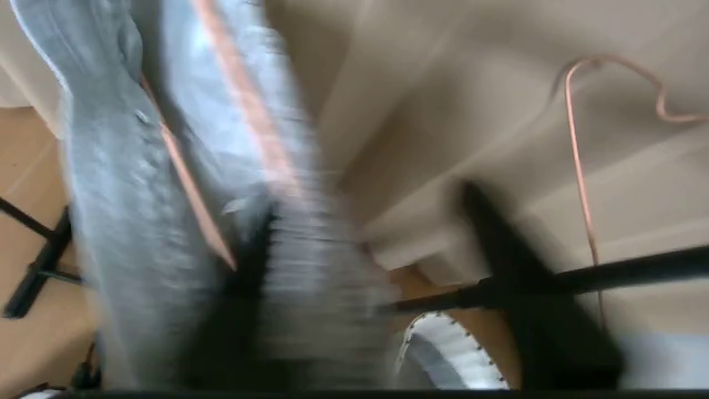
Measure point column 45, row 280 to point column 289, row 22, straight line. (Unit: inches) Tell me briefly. Best guess: 35.3 inches.
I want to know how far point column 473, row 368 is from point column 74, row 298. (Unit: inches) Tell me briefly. Approximately 38.3 inches.
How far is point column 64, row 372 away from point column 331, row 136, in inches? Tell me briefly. Estimated: 33.3 inches.
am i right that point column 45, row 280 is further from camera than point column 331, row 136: yes
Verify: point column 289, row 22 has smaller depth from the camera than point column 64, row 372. yes
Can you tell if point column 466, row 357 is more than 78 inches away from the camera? no
